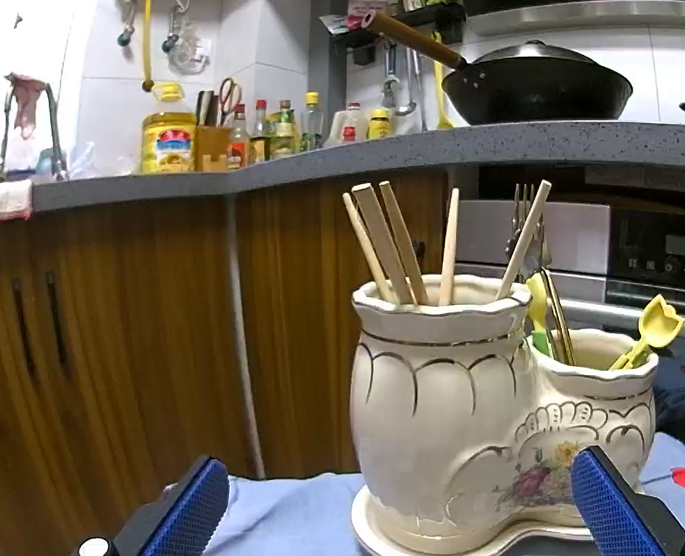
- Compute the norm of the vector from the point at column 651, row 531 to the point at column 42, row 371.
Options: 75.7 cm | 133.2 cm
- 75.7 cm
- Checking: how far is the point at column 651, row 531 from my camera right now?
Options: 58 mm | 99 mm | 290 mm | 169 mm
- 58 mm
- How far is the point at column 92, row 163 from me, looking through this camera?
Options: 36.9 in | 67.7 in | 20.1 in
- 36.9 in
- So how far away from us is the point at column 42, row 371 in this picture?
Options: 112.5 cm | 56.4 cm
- 56.4 cm
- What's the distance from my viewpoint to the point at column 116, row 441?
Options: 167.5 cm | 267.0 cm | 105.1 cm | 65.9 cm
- 65.9 cm
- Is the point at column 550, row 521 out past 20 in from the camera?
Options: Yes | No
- No
